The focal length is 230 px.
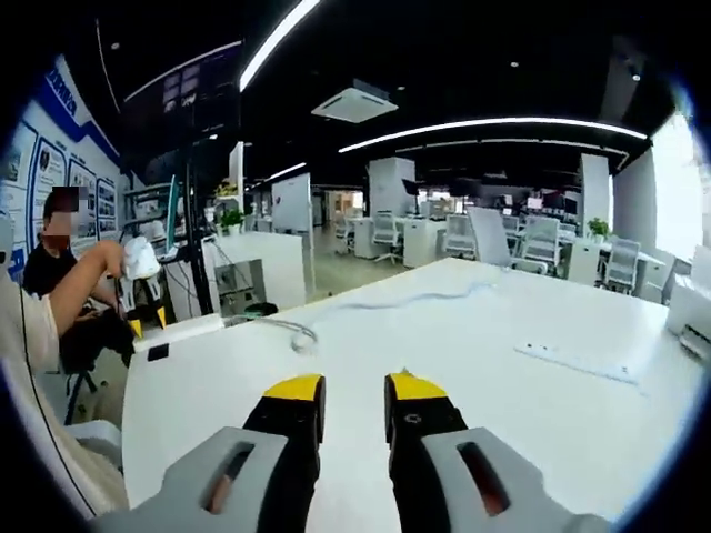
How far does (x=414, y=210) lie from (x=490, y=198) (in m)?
1.822

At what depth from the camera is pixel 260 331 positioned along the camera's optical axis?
1.406ft

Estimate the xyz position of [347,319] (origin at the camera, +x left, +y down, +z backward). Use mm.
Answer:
(16, 103, -485)

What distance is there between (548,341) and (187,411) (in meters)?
0.600

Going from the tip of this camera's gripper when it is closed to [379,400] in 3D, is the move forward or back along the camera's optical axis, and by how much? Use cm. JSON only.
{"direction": "forward", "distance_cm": 13.0}

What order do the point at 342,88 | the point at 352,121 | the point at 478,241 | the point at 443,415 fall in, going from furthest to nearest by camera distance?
the point at 352,121 > the point at 342,88 > the point at 478,241 > the point at 443,415

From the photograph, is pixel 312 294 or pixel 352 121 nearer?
pixel 312 294

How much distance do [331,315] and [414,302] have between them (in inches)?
8.12

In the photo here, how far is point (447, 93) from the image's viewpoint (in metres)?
2.453

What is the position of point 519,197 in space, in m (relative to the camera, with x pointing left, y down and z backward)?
(-3.682, -1.636, -4.111)

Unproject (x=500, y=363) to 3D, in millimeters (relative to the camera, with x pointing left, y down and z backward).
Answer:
(-228, 147, -295)

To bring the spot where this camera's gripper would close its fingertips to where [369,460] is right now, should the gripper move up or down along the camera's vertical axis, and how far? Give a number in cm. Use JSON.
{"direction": "down", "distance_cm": 12.9}

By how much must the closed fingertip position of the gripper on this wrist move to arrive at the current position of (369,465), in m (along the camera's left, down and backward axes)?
(-0.003, 0.131, -0.037)

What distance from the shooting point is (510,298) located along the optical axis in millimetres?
539

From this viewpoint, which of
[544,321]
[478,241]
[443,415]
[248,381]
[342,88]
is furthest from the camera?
[342,88]

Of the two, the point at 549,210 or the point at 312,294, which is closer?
the point at 312,294

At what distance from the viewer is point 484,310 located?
48.7 cm

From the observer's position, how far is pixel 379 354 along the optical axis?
0.356 meters

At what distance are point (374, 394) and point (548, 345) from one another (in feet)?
1.103

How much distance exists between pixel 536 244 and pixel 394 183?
3.453 m

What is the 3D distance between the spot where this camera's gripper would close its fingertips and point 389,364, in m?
0.223

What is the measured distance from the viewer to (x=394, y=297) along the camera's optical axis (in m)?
0.592

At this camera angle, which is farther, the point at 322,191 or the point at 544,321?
the point at 322,191

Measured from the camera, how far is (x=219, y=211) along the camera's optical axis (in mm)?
2902

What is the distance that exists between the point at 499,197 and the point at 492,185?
29.5cm

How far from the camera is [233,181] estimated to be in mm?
2999

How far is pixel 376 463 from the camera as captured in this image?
167 millimetres
